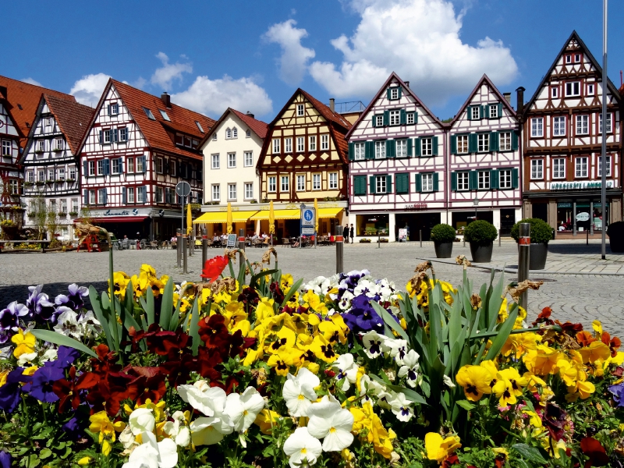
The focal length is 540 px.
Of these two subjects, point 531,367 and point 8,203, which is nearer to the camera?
point 531,367

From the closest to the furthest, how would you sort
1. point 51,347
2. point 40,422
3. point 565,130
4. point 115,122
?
point 40,422
point 51,347
point 565,130
point 115,122

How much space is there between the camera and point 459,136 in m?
36.8

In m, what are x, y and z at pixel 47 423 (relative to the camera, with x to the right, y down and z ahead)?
(-1.00, 0.72, 2.06)

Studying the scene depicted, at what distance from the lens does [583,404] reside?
7.97 ft

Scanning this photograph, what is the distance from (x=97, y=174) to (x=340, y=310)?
4357 cm

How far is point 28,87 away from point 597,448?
201ft

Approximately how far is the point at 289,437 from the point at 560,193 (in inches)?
1482

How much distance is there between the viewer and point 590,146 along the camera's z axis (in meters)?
35.0

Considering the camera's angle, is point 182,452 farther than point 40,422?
No

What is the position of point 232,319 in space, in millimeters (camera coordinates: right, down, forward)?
(-395, 422, 2689)

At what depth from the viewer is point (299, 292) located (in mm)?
4156

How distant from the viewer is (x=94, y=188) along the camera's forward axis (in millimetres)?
43438

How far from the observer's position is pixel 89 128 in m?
42.8

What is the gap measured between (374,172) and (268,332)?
3672 centimetres

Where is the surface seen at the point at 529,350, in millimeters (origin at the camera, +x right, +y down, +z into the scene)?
(897, 481, 2246)

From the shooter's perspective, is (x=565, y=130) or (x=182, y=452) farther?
(x=565, y=130)

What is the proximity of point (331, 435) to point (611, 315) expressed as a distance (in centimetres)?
598

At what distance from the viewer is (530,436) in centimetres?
190

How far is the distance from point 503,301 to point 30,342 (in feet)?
7.59

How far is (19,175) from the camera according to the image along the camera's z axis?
4691 centimetres

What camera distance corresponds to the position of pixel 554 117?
3553 cm

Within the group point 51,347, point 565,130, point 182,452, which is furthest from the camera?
point 565,130
